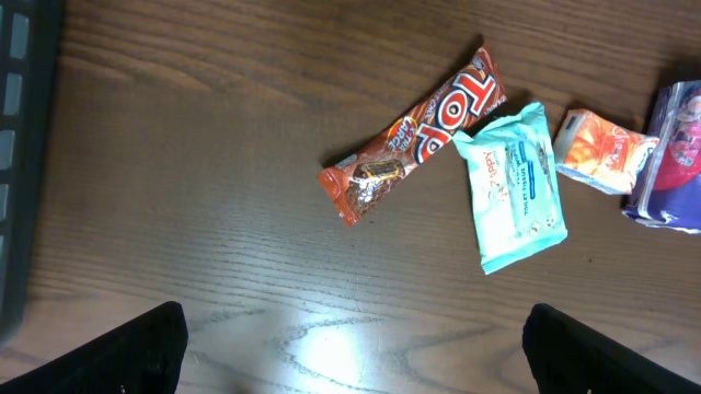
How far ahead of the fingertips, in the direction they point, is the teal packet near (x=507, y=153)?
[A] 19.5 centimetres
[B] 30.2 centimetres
A
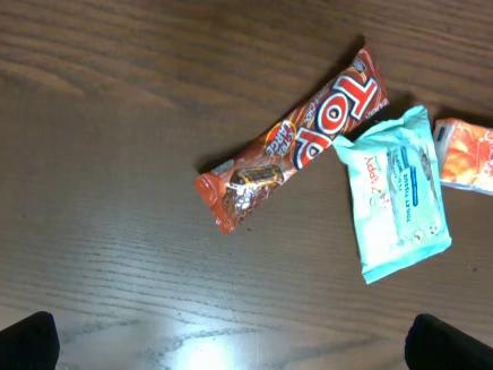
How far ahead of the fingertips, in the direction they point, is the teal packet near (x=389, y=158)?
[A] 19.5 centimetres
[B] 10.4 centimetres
A
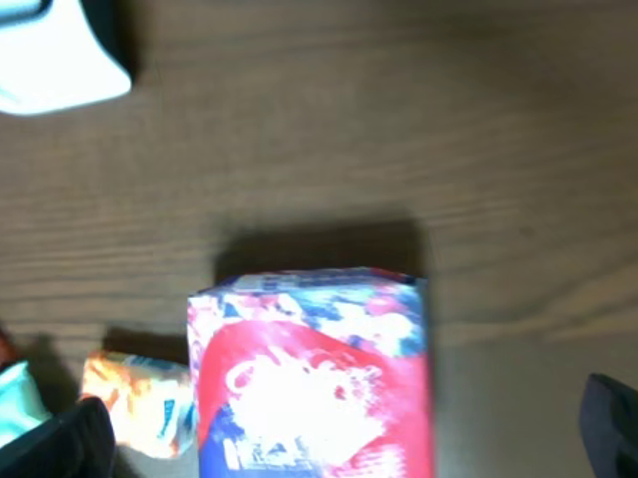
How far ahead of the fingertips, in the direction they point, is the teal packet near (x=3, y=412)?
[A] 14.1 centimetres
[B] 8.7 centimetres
A
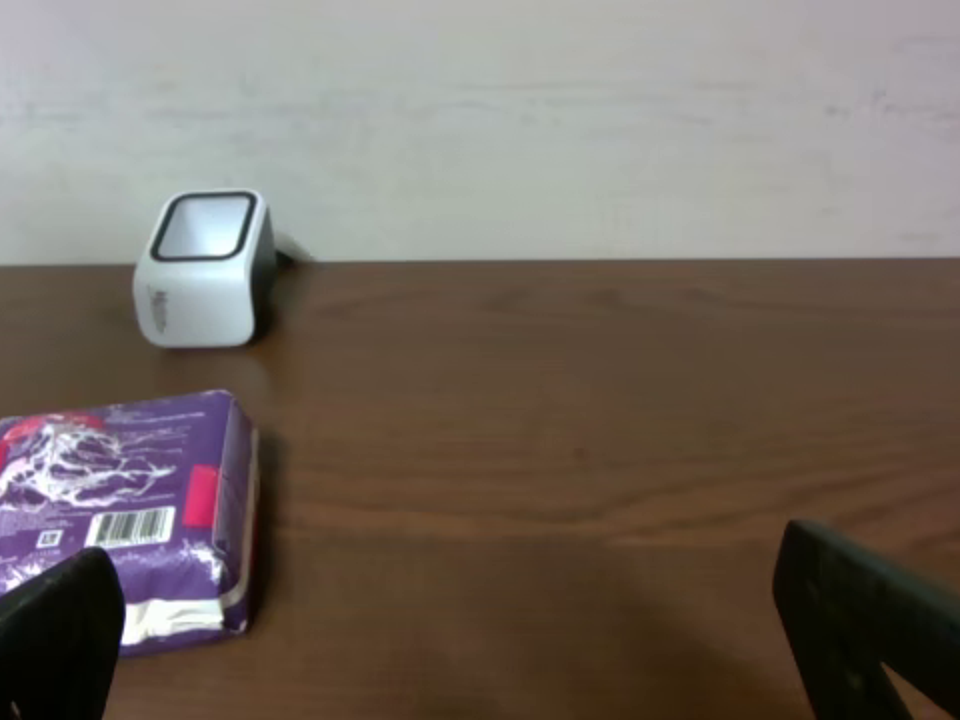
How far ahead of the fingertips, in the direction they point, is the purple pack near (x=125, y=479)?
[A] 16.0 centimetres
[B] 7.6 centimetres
A
